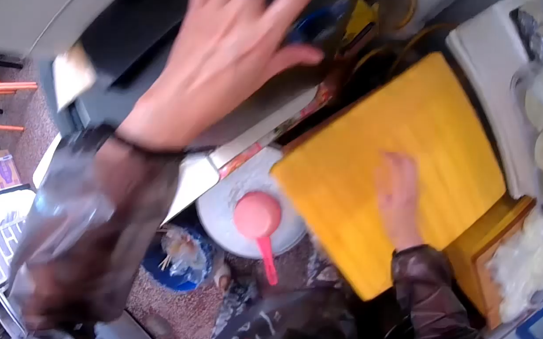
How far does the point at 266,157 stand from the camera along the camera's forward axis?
2.846ft

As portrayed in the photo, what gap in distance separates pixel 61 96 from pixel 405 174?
463 mm

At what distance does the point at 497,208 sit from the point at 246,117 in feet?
2.349

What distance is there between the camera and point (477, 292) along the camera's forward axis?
538 millimetres

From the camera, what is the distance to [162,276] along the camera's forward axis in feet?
3.291

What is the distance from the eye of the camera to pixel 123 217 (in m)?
0.188

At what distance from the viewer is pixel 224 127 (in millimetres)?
642

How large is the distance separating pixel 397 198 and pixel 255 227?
0.546 metres

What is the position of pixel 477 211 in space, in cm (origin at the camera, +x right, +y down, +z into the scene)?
(46.1, 8.6, 47.0)

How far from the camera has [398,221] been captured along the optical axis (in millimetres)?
382

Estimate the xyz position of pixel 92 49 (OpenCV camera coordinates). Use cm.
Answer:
(-17.9, -12.4, 20.9)

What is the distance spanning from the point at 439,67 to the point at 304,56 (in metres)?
0.412

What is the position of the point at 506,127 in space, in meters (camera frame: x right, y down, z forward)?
(0.535, -0.106, 0.438)

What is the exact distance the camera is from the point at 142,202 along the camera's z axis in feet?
0.653

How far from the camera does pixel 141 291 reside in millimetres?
1338

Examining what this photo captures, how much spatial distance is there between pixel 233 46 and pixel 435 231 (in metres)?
0.544

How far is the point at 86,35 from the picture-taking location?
0.202 meters
